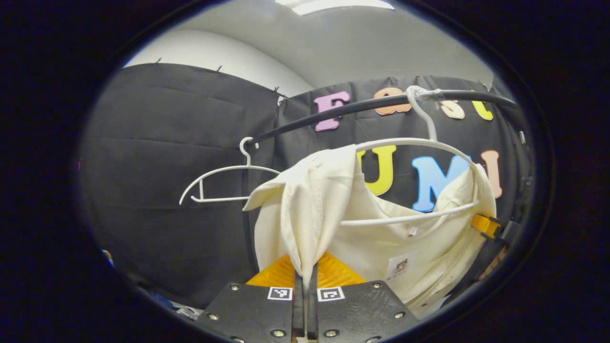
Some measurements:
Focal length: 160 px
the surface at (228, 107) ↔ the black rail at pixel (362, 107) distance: 100.9 cm
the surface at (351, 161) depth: 12.9 cm
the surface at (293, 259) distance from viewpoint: 9.5 cm
